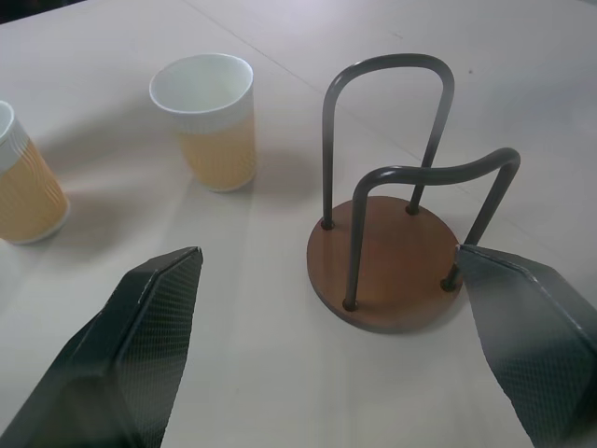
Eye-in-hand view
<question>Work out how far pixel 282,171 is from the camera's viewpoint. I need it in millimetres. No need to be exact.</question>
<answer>Approx. 319 millimetres.</answer>
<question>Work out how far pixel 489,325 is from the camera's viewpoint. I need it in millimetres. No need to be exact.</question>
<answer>Approx. 85 millimetres.</answer>
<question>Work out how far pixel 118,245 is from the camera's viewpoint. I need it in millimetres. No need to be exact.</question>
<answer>Approx. 279 millimetres.</answer>
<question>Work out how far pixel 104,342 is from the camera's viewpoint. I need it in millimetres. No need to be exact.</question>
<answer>Approx. 60 millimetres.</answer>
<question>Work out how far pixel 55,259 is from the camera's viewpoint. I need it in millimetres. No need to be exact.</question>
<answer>Approx. 273 millimetres.</answer>
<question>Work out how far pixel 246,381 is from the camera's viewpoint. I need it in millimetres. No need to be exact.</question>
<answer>Approx. 214 millimetres.</answer>
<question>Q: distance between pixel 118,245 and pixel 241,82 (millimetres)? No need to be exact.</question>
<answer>Approx. 154 millimetres.</answer>
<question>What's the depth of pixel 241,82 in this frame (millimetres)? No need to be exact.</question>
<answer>Approx. 272 millimetres.</answer>
